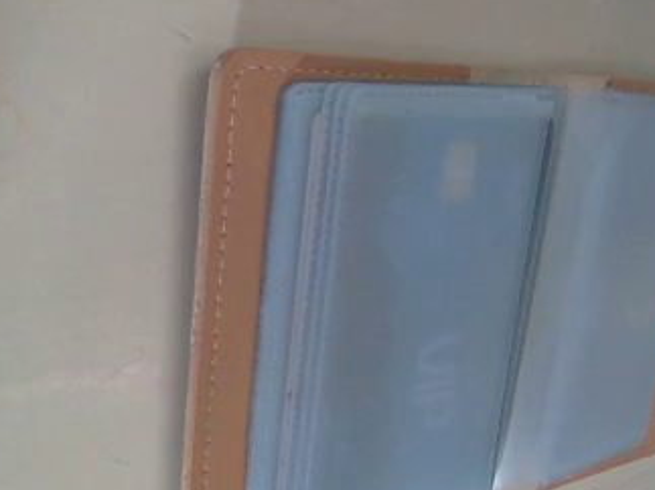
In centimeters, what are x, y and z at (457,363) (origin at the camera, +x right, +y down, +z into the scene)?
(2.6, 2.5, 16.8)

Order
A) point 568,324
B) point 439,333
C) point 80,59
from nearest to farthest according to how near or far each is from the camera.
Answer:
1. point 80,59
2. point 439,333
3. point 568,324

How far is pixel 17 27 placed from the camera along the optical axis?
108 millimetres

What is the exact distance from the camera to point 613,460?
22.4 cm

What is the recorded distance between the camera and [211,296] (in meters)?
0.133

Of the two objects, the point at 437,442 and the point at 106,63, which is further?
the point at 437,442

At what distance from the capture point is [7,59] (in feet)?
0.353

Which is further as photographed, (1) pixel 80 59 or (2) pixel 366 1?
(2) pixel 366 1

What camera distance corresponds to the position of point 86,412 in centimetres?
12.9

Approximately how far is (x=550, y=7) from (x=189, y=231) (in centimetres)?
9.4

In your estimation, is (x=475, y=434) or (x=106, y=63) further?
(x=475, y=434)

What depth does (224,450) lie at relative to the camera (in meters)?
0.143

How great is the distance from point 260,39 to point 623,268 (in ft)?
0.377

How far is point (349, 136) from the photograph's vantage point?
0.446 ft

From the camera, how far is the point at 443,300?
15.9 centimetres

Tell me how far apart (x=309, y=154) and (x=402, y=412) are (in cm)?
5.8

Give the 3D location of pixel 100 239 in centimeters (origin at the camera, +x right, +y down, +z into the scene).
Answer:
(-3.6, -0.1, 12.3)

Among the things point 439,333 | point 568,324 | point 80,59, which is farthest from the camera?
point 568,324

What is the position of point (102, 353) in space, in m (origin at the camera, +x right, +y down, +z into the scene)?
(-0.037, 0.018, 0.128)

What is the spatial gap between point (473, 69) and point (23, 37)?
3.60 inches

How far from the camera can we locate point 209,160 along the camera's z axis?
0.415 feet

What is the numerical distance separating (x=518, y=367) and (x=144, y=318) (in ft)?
0.296

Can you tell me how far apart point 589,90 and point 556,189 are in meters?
0.025
